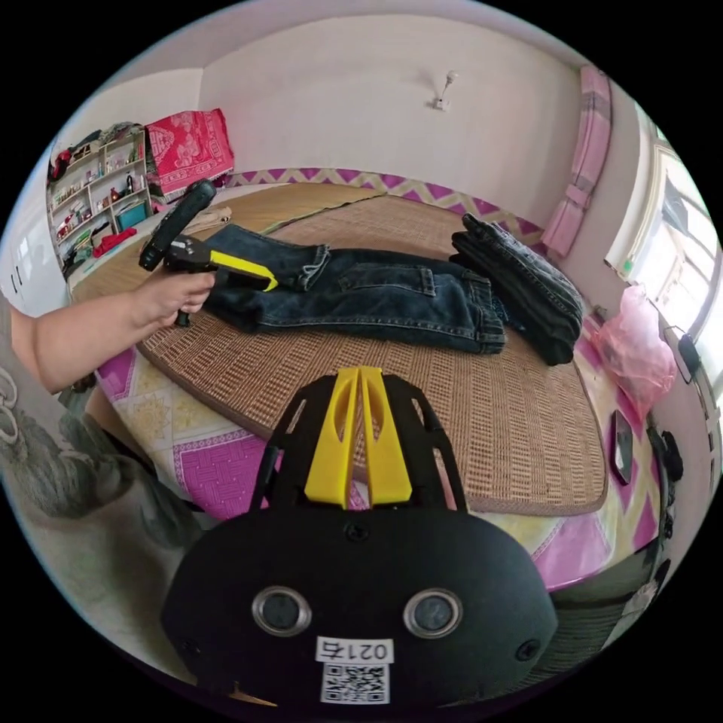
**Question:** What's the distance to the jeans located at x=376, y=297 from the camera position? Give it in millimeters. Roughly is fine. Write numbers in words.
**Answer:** Four hundred thirty-two millimetres

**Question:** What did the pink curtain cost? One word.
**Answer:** Unknown

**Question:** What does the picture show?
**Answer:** A fisheye view of a room where a person holds a black and yellow gripper near dark jeans on a woven mat, with another gripper in the foreground.

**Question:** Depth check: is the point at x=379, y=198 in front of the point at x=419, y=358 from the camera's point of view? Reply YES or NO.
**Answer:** NO

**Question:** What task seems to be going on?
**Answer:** Someone seems to be folding and stacking pants using hand-held grippers.

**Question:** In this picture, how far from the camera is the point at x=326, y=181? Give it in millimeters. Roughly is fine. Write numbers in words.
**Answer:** Two thousand ninety-nine millimetres

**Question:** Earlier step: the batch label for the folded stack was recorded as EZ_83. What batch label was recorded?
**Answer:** The recorded batch label was EZ_83.

